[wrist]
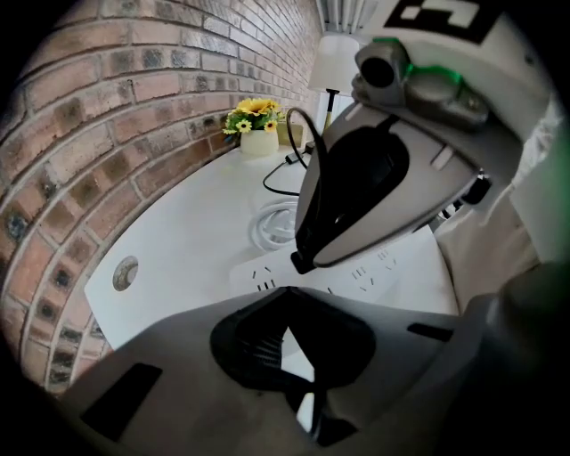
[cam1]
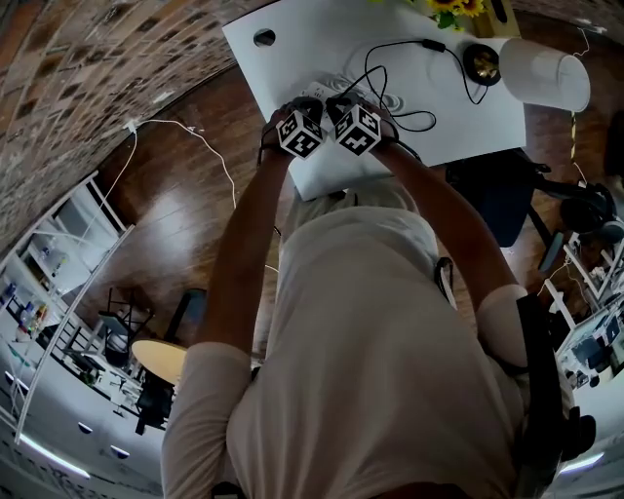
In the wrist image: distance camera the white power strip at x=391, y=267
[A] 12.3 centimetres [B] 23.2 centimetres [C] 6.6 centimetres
[A]

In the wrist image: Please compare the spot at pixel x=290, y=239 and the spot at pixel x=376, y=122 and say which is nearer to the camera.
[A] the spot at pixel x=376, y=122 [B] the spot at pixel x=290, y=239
[A]

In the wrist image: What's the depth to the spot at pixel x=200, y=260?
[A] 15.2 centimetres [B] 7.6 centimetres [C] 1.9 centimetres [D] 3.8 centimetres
[A]

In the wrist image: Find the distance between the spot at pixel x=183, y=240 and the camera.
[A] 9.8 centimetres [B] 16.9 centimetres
[B]

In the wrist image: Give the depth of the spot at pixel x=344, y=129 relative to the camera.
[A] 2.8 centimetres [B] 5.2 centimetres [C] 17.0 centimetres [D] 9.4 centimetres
[D]

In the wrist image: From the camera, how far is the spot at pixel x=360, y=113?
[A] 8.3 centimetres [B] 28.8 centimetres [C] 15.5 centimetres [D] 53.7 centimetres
[A]

